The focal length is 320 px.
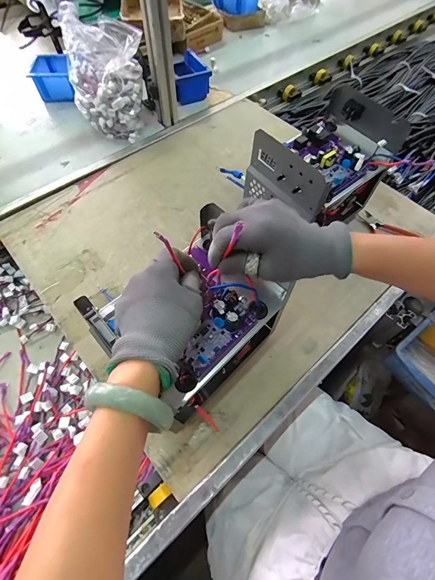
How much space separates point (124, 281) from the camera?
568 mm

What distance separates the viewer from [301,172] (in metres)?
0.448

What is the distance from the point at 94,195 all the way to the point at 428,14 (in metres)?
1.508

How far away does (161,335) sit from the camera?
265 mm

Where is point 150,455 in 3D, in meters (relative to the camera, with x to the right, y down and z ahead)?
(-0.090, 0.223, 0.446)

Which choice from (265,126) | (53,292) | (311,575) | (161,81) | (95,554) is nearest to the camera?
(95,554)

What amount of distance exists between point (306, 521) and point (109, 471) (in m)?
0.313

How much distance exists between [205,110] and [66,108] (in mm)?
351

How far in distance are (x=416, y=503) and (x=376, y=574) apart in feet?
0.182

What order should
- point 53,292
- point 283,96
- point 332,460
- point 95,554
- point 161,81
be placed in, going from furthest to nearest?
point 283,96
point 161,81
point 53,292
point 332,460
point 95,554

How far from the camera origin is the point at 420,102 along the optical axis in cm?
92.6

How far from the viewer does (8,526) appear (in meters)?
0.462

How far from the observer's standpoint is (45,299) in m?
0.554

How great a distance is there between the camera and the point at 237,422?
1.535ft

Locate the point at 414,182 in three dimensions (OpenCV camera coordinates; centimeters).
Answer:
(46.9, -25.6, 74.0)

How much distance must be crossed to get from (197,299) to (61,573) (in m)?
0.204

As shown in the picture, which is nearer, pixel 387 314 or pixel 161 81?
pixel 387 314

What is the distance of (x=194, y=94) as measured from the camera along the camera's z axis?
81.5cm

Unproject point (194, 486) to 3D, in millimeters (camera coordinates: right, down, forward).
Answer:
(-30, 256, 432)

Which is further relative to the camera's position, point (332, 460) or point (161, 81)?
point (161, 81)

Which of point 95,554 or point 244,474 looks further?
point 244,474

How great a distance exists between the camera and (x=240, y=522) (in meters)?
0.483

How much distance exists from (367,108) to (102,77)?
20.78 inches
